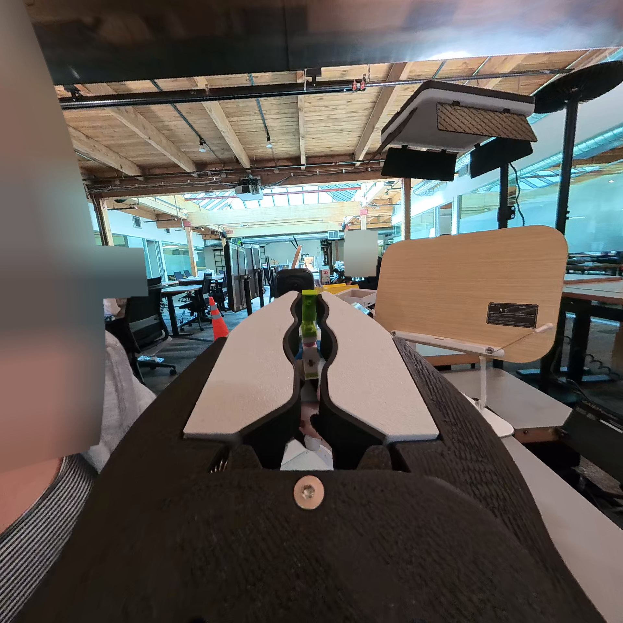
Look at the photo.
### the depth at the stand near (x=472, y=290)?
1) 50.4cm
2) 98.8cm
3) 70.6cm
1

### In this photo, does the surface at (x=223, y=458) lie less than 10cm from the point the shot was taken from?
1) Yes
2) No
1

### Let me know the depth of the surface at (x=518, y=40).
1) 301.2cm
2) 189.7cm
2

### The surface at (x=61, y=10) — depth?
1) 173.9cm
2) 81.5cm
1

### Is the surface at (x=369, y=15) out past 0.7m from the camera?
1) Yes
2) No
1

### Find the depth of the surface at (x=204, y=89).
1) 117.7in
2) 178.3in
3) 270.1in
1

